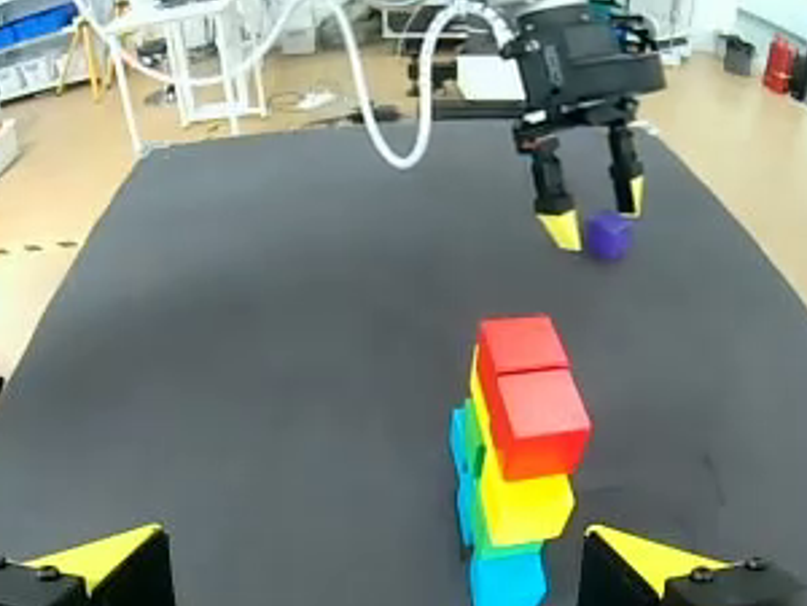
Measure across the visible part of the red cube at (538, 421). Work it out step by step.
Actual size ≈ 3.9 cm
Edges: (532, 374), (546, 475)
Size in pixels = sqrt((546 - 532)^2 + (475 - 374)^2) = 102 px
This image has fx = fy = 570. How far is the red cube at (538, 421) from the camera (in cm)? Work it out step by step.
Distance = focal length * actual size / size in pixels = 570 * 3.9 / 102 = 21.8 cm
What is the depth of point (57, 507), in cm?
29.6
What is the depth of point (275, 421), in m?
0.350
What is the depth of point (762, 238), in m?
1.921
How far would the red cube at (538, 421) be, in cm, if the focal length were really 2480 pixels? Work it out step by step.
Distance = focal length * actual size / size in pixels = 2480 * 3.9 / 102 = 94.8 cm
